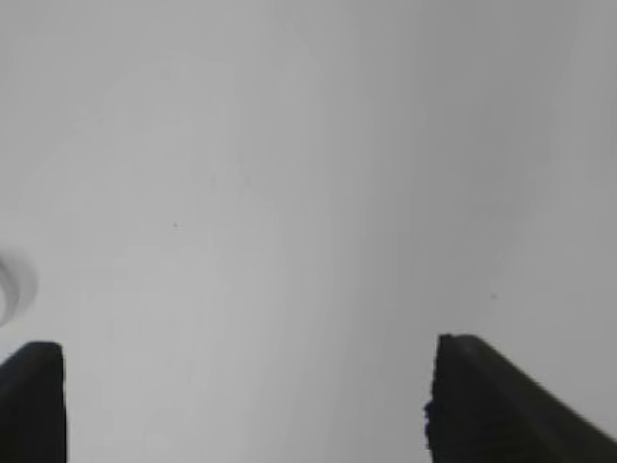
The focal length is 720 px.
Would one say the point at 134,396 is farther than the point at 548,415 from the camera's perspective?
Yes

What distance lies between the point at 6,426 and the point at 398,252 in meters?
0.235

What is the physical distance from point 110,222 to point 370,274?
0.115 meters

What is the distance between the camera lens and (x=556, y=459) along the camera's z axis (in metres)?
0.084

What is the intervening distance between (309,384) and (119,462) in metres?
0.094

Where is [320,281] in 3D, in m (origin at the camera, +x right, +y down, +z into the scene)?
(0.005, 0.022, 0.314)

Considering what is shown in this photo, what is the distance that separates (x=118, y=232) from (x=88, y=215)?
0.015m

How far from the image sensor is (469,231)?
31.2cm

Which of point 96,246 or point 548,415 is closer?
point 548,415

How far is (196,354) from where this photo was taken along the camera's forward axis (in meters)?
0.318

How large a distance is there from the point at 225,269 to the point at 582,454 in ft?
0.778

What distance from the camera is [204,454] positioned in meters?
0.325

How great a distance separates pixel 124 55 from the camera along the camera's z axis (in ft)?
0.974

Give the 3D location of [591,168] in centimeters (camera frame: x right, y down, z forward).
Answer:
(11.6, -2.6, 30.9)

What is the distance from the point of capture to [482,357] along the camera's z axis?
0.110m

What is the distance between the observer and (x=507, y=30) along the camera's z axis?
0.299m

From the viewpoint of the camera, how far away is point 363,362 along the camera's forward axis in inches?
12.59

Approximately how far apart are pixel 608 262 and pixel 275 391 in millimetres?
152

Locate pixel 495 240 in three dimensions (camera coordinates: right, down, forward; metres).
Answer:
(0.079, 0.004, 0.313)

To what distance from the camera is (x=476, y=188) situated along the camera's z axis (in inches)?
12.17
